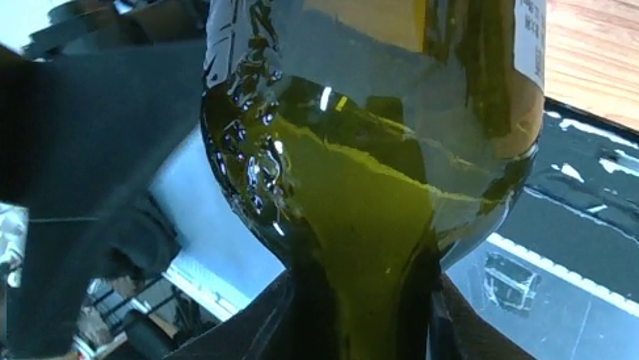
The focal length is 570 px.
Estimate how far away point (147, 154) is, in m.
0.175
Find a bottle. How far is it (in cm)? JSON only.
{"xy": [377, 21], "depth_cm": 9.3}
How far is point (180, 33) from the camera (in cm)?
50.8
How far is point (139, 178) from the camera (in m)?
0.176
